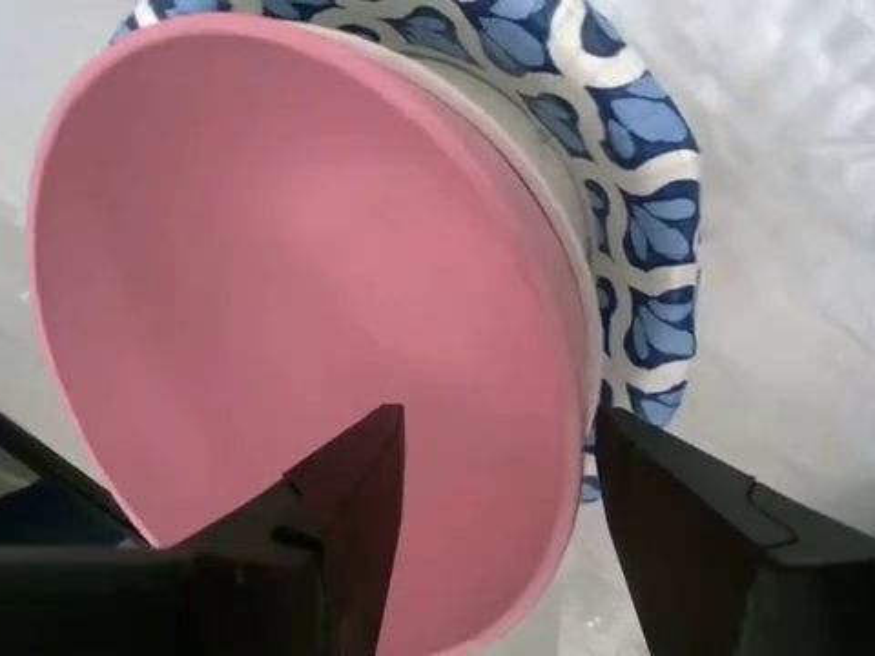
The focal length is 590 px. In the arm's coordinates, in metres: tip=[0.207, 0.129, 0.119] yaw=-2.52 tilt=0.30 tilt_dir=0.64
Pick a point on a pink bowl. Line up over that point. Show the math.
Pink bowl: at (292, 312)
Where the gripper would land: (565, 277)
Offset right in the image: about -0.076 m
Offset up in the image: about -0.003 m
Image right, in the arm's axes = (cos(yaw), sin(yaw)) = (cos(-2.52), sin(-2.52)) = (-0.813, -0.582)
Image up, in the arm's axes = (-sin(yaw), cos(yaw)) = (0.582, -0.813)
Move = offset right * image right + offset up * image up = -0.076 * (-0.813, -0.582) + (-0.003) * (0.582, -0.813) = (0.060, 0.047) m
New position = tip + move = (0.207, 0.129) + (0.060, 0.047) = (0.267, 0.176) m
Length of the move = sqrt(0.060^2 + 0.047^2) = 0.076 m
Lined up before the move (within 0.02 m)? 0.076 >= 0.02, so no
